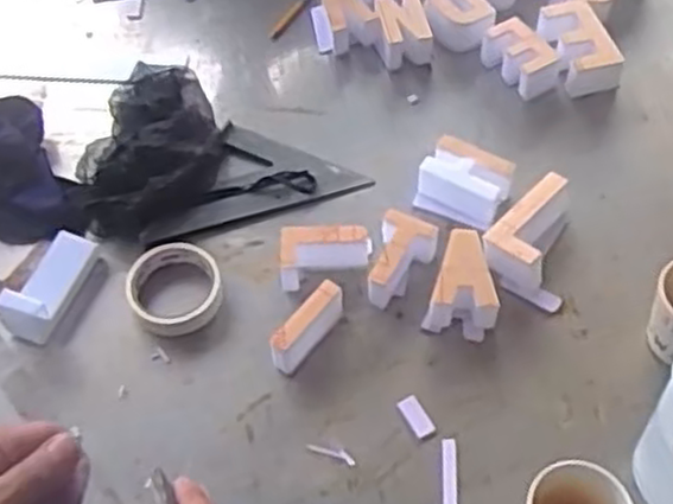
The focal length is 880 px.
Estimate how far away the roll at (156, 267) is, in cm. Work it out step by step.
Edge pixels: (124, 291), (224, 290)
Physical size ≈ 9.6 cm
Size in the image = √((224 − 124)² + (291 − 290)²) = 100 px
Depth = focal length × physical size / size in the image = 880 × 9.6 / 100 = 84.5 cm
